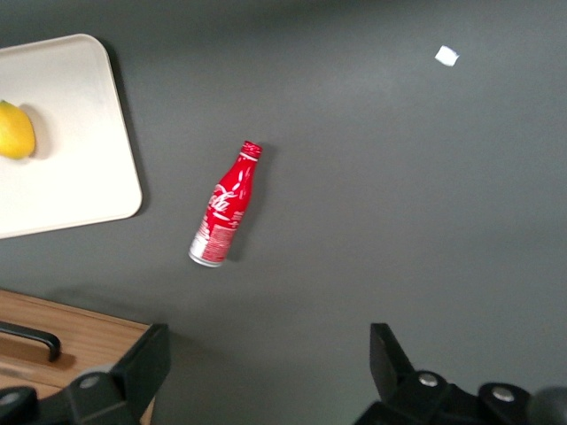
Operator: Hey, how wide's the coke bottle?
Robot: 0.051 m
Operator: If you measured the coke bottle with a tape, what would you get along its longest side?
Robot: 0.187 m
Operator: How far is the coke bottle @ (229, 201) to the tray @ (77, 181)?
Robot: 0.253 m
